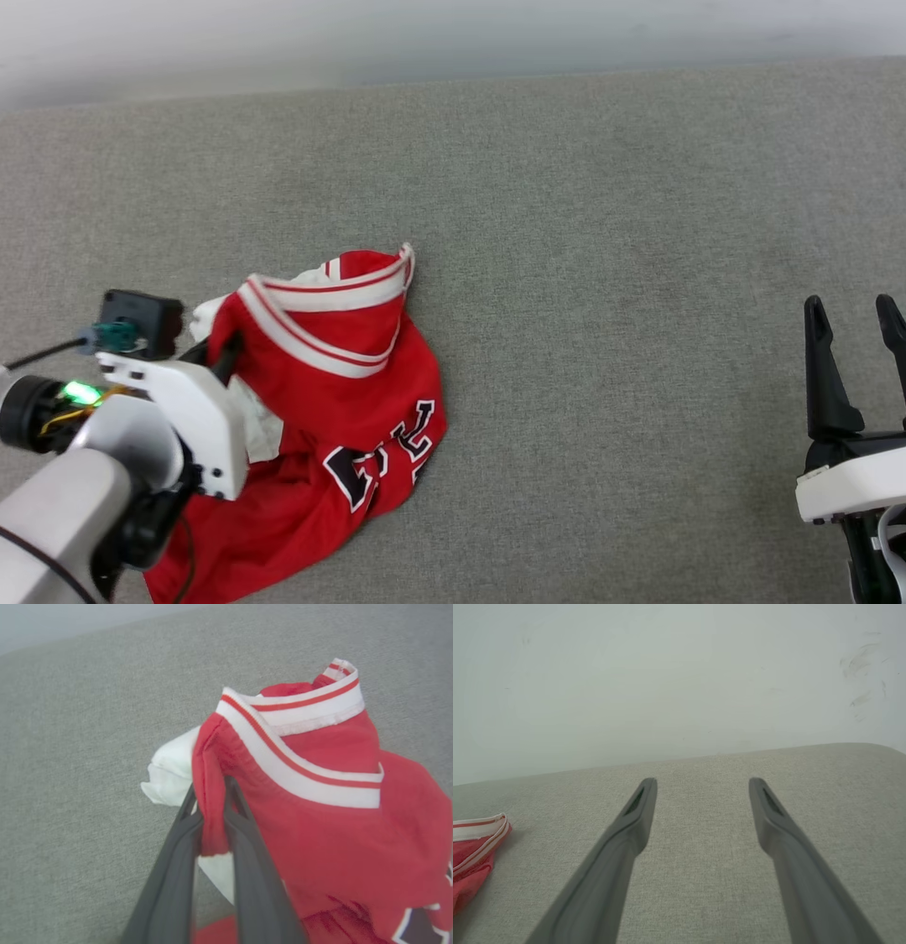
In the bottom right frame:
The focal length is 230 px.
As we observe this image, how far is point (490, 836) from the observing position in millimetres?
296

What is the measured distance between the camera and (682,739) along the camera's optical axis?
2.019 feet

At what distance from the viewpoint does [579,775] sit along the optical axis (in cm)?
46.3

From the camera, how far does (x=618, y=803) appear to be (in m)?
0.35

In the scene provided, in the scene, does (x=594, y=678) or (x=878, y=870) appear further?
(x=594, y=678)

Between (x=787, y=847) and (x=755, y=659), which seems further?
(x=755, y=659)

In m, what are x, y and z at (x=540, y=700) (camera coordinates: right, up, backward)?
(-0.350, 0.186, -0.602)

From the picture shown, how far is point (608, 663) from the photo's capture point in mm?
540

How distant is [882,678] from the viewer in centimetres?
48.6

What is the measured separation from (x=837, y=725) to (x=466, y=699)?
3.172ft

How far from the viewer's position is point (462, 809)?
42.6cm

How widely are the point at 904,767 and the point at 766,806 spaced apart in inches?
15.64

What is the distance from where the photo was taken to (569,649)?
0.53m

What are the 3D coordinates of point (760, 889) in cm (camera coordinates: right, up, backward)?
(7.3, -10.5, -20.2)

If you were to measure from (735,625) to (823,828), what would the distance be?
0.44 metres

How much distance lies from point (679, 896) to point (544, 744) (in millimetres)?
619

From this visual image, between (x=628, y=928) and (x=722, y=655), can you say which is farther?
(x=722, y=655)

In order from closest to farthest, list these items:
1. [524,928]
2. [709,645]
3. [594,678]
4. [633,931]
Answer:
[633,931] → [524,928] → [709,645] → [594,678]

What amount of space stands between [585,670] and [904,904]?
66.1 centimetres

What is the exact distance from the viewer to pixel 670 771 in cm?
41.2

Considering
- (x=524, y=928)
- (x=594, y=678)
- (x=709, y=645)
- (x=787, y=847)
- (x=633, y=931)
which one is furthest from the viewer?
(x=594, y=678)

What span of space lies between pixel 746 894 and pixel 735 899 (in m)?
0.01

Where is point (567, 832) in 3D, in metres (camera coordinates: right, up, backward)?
(-0.145, -0.076, -0.312)
